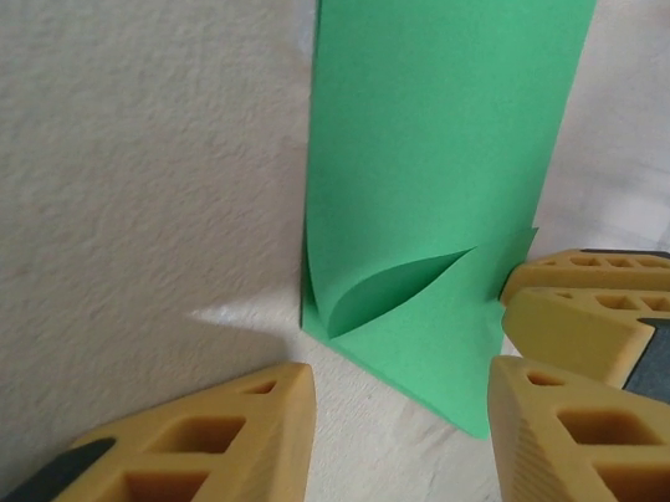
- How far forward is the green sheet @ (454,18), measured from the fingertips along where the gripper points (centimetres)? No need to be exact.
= 3
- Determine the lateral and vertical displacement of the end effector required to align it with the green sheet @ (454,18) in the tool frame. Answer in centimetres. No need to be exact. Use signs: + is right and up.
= [1, 6]
